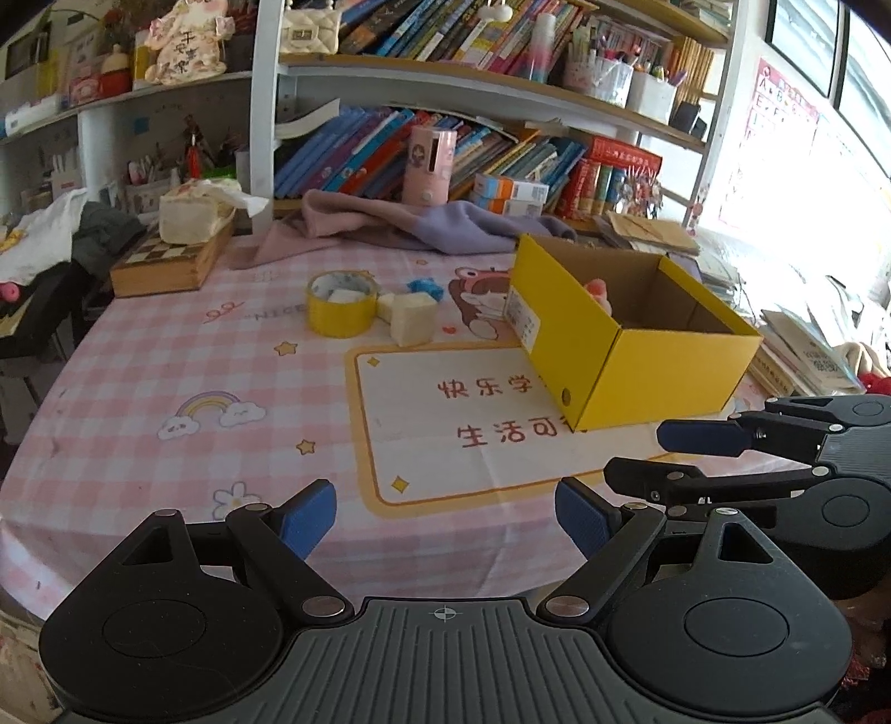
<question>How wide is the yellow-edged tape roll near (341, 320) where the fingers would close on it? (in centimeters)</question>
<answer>roughly 7.8 cm</answer>
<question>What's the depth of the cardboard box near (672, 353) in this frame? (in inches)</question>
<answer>Depth: 13.8 in.</answer>
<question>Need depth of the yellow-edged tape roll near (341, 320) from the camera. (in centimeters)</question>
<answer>Its depth is about 44.3 cm.</answer>
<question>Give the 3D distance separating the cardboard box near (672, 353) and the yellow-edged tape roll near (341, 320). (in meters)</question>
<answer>Roughly 0.343 m in a straight line.</answer>
